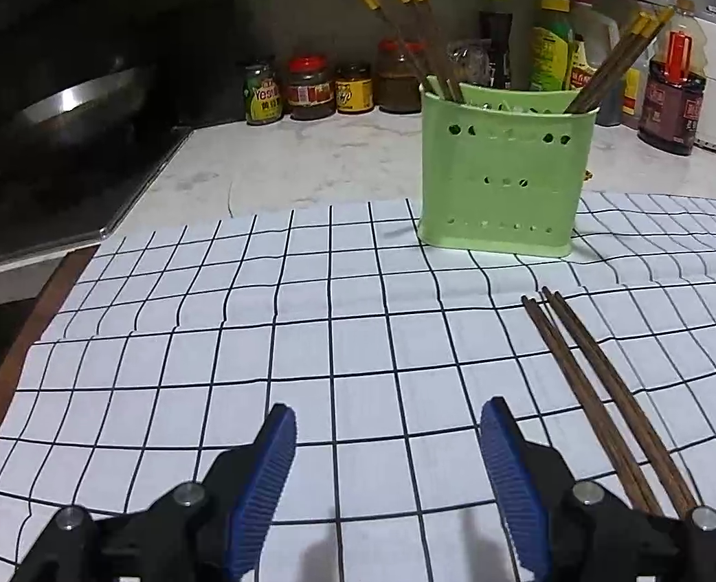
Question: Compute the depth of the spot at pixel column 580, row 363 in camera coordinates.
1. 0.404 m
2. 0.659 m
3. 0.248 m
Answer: 3.

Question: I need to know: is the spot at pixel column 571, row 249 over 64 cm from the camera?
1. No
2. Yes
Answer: 1.

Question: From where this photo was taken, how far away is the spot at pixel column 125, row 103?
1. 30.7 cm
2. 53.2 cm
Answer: 2.

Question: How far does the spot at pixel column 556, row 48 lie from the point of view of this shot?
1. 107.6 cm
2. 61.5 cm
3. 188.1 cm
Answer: 2.

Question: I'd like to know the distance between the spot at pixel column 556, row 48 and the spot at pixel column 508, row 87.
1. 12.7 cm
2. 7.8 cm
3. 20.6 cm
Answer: 1.

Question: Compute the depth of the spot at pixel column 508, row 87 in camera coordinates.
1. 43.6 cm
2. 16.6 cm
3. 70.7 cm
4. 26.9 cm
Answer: 3.

